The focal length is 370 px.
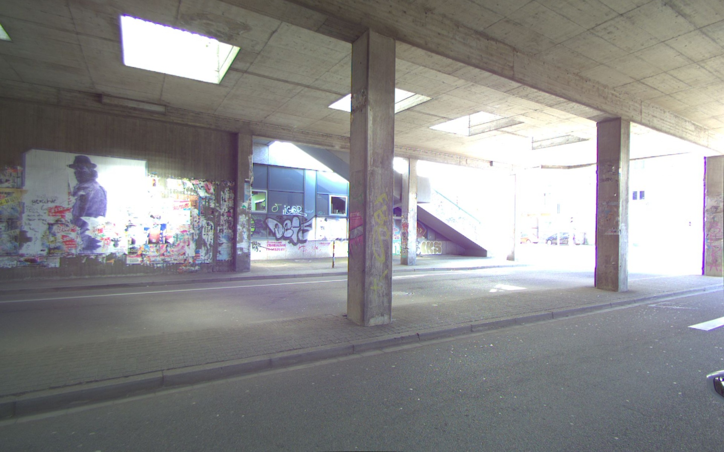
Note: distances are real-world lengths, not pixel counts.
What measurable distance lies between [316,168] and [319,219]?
2351 millimetres

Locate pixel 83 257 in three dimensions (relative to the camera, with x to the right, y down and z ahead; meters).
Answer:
(-7.79, 0.78, 10.29)

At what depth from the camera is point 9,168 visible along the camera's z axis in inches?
373

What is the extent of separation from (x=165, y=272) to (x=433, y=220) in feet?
44.0

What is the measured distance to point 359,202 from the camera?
5.31 meters

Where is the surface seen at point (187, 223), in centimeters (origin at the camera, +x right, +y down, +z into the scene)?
(-557, -15, 1164)

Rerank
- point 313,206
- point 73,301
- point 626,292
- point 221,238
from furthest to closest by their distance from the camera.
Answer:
1. point 313,206
2. point 221,238
3. point 626,292
4. point 73,301

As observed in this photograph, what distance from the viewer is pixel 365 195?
17.2 ft

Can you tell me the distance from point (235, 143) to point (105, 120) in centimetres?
352

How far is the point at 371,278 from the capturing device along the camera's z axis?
529cm

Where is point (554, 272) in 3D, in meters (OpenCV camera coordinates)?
(6.68, 1.49, 13.05)

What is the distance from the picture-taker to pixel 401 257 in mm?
16042

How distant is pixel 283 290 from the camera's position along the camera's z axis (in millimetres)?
8628

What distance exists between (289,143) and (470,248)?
11937mm

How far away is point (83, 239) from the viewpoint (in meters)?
10.3

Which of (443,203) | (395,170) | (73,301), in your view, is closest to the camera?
(73,301)

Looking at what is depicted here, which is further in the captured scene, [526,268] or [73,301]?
[526,268]

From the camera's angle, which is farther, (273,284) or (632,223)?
(632,223)

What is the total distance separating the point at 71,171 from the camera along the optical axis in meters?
10.1

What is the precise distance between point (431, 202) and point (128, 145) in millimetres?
13208

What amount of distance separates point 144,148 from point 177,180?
3.99ft

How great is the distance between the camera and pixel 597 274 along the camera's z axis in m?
9.24
